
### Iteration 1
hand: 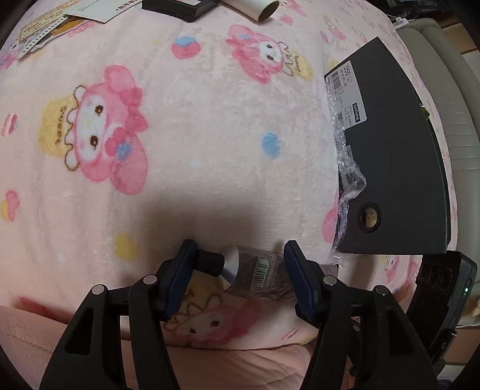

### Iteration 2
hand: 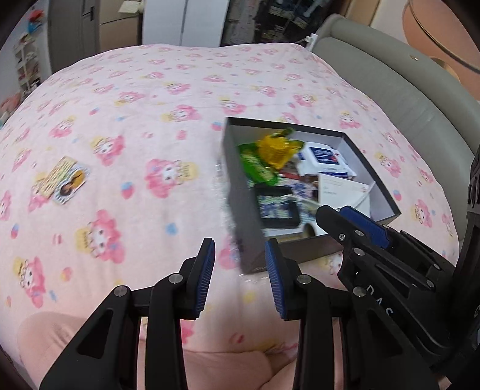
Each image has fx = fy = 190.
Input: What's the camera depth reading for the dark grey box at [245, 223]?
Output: 22.8 cm
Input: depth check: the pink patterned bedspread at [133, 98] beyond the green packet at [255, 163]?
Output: Yes
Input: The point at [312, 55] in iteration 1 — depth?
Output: 16.9 cm
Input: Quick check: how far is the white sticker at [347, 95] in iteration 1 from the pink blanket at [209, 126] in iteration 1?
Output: 16.4 cm
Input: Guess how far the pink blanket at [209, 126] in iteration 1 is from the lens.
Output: 11.5 cm
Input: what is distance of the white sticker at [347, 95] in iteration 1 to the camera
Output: 16.4 cm
